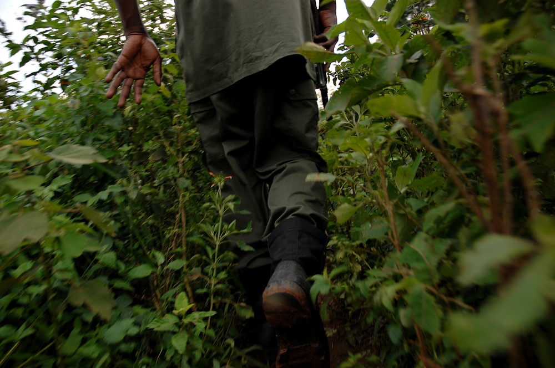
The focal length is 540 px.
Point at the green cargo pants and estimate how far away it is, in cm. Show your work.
Location: (270, 158)
Endpoints: (250, 75), (308, 273)
Apparent span = √((308 − 250)² + (273 − 75)²) = 206 px
Actual span ≈ 66.3 cm
Distance from the camera = focal length × actual span ÷ apparent span = 540 × 66.3 ÷ 206 = 173.8 cm
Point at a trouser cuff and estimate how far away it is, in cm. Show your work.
Location: (298, 245)
Endpoints: (271, 233), (324, 257)
Apparent span = √((324 − 271)² + (257 − 233)²) = 58 px
Actual span ≈ 16.3 cm
Distance from the camera = focal length × actual span ÷ apparent span = 540 × 16.3 ÷ 58 = 151.8 cm
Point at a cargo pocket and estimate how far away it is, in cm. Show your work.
Location: (302, 115)
Endpoints: (299, 81), (304, 149)
Apparent span = √((304 − 299)² + (149 − 81)²) = 68 px
Actual span ≈ 22.0 cm
Distance from the camera = focal length × actual span ÷ apparent span = 540 × 22.0 ÷ 68 = 174.7 cm
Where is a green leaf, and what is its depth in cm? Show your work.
Location: (490, 256)
Endpoints: (457, 277), (526, 240)
Apparent span = √((526 − 457)² + (277 − 240)²) = 78 px
Actual span ≈ 10.0 cm
Distance from the camera = focal length × actual span ÷ apparent span = 540 × 10.0 ÷ 78 = 69.2 cm
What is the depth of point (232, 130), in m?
1.804
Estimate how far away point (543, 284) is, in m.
0.670
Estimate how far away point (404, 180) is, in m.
1.128
